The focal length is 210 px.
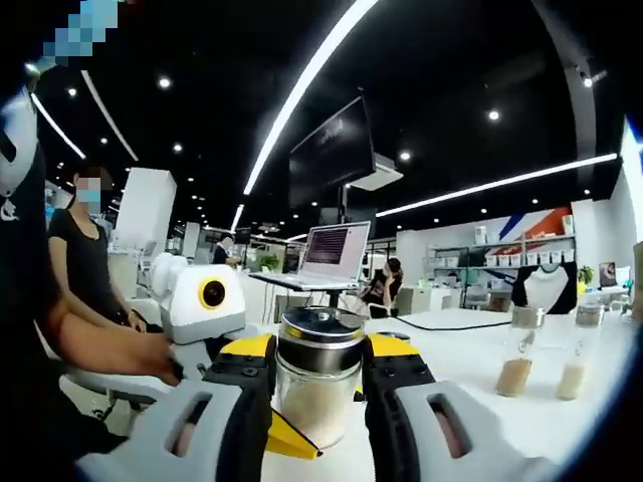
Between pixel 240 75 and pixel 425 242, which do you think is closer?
pixel 240 75

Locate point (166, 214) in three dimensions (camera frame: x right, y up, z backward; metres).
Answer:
(-3.721, 0.639, -4.147)

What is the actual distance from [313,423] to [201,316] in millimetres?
112

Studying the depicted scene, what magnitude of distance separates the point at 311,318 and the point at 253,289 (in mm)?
1966

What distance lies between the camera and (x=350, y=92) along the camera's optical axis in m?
2.119

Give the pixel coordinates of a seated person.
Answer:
(85,261)

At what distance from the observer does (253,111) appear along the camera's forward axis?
2.522 meters

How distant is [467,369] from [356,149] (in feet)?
2.381

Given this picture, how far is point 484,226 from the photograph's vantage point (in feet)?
13.364

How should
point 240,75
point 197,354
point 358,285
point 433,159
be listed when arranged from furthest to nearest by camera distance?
point 433,159 → point 240,75 → point 358,285 → point 197,354

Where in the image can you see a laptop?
(332, 253)

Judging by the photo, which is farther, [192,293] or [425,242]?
[425,242]

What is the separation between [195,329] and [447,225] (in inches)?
232.99

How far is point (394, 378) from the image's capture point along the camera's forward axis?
0.061 meters

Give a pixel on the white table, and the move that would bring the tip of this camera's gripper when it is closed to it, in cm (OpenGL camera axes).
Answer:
[480,362], offset (29.4, -17.5, -13.7)

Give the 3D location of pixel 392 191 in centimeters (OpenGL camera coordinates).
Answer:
(160.6, 109.5, -442.6)

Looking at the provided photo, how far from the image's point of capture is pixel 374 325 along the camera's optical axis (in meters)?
0.604

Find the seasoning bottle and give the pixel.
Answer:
(319, 387)

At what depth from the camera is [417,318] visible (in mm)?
726

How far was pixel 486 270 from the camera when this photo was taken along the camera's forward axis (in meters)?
3.774

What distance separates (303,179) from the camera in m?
1.012
